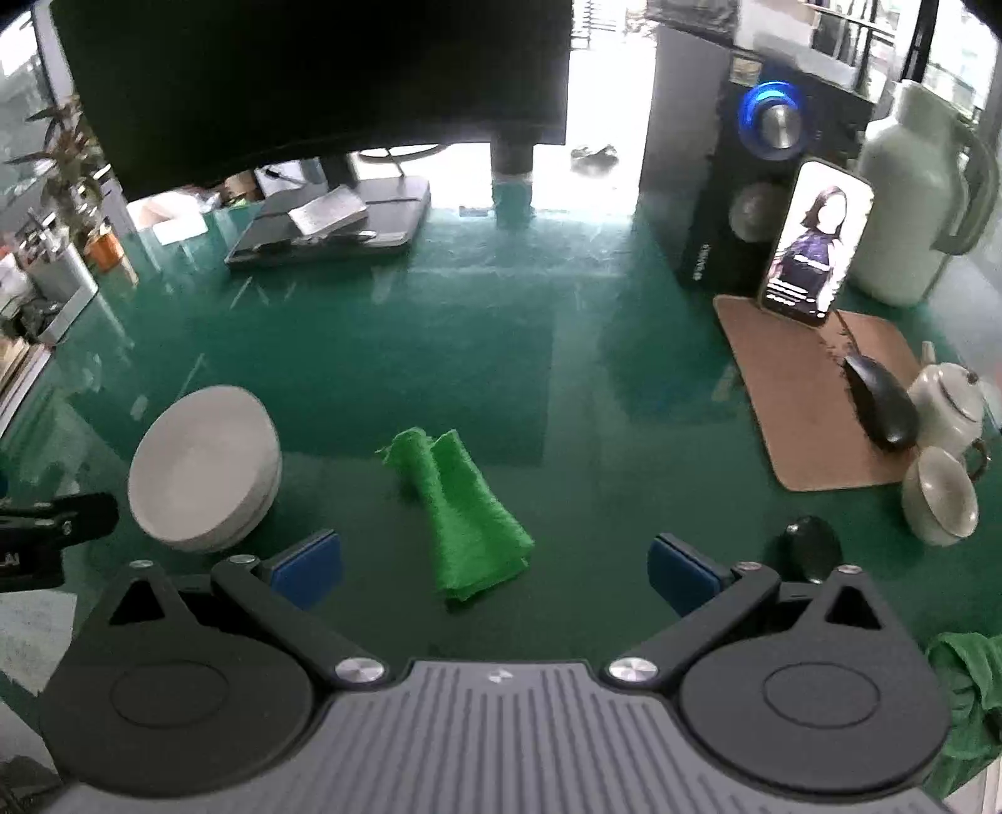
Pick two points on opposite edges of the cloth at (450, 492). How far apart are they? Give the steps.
Real span ≈ 10.3 cm
Endpoints: (419, 428), (495, 585)
Span in pixels = sqrt((495 - 419)^2 + (585 - 428)^2) = 174 px
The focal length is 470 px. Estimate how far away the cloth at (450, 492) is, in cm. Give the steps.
Depth = focal length * real span / span in pixels = 470 * 10.3 / 174 = 27.8 cm
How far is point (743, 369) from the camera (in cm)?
35.5
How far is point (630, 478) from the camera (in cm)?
30.3
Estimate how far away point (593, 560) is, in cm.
27.2
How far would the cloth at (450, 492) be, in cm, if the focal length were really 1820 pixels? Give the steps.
Depth = focal length * real span / span in pixels = 1820 * 10.3 / 174 = 107.7 cm
